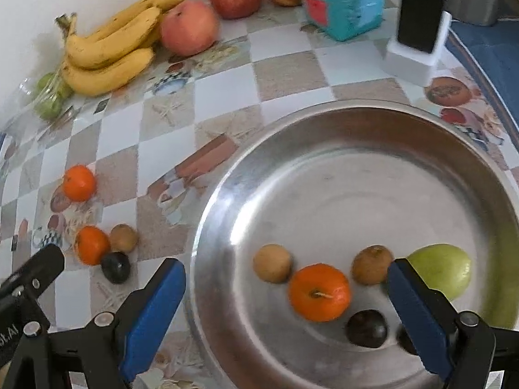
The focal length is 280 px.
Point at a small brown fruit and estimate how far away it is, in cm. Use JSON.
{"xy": [271, 262], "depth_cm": 17.6}
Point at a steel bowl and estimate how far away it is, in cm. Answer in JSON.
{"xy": [334, 180], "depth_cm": 21.1}
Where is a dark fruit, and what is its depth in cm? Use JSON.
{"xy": [367, 330], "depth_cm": 14.6}
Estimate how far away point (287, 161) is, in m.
0.21
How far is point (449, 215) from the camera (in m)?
0.18
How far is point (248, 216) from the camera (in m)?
0.21
